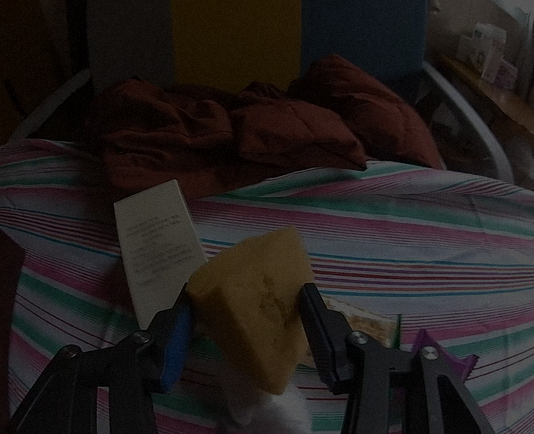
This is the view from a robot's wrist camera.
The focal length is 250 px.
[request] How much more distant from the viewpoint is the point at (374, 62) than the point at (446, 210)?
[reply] 34.2 centimetres.
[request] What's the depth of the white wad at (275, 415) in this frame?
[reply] 10.4 centimetres.
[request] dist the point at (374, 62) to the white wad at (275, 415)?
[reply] 77.4 centimetres.
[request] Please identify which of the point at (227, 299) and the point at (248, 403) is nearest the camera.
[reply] The point at (227, 299).
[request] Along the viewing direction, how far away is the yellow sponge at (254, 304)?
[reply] 9.5 centimetres.
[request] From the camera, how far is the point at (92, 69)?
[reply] 64.6 centimetres.
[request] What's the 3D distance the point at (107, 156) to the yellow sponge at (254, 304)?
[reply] 19.6 centimetres.
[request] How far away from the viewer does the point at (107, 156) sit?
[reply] 19.5 centimetres.
